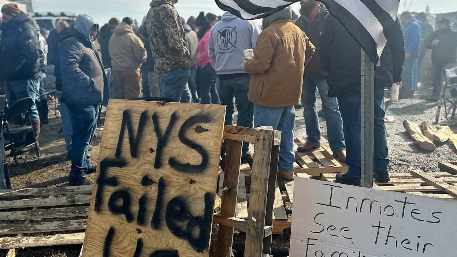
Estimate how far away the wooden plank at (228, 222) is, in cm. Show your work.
Edges: (212, 219), (247, 226)
Actual size ≈ 22.0 cm
Apparent size = √((247 - 212)² + (226 - 219)²) = 36 px
Focal length ≈ 360 px
Distance = focal length × actual size / apparent size = 360 × 22.0 / 36 = 220.0 cm
